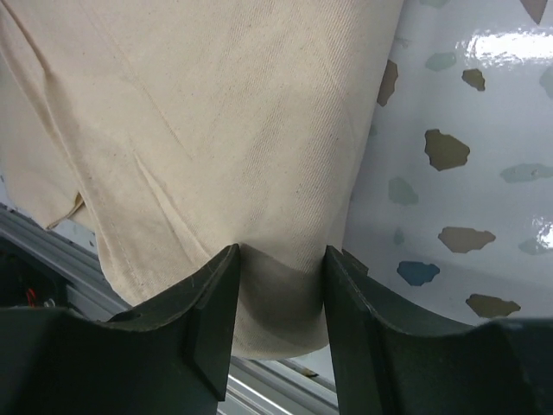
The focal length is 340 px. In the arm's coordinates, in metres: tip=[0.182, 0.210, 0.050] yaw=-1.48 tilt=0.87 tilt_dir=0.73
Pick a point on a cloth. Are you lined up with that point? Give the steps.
Cloth: at (206, 123)
Where the gripper would land if it went straight down: (280, 253)
Error right in the picture ~ -0.031 m
Error up in the picture ~ 0.056 m
Picture right, in the arm's axes = (cos(yaw), sin(yaw)) = (cos(-1.48), sin(-1.48)) = (0.091, -0.996)
Picture up, in the arm's axes = (-sin(yaw), cos(yaw)) = (0.996, 0.091)
Move = error right * picture right + error up * picture up = -0.031 * (0.091, -0.996) + 0.056 * (0.996, 0.091) = (0.053, 0.036) m
Target = tip + move = (0.182, 0.210) + (0.053, 0.036) = (0.235, 0.246) m
Distance to move = sqrt(0.053**2 + 0.036**2) = 0.064 m
Lined up (within 0.02 m)? 0.064 >= 0.02, so no
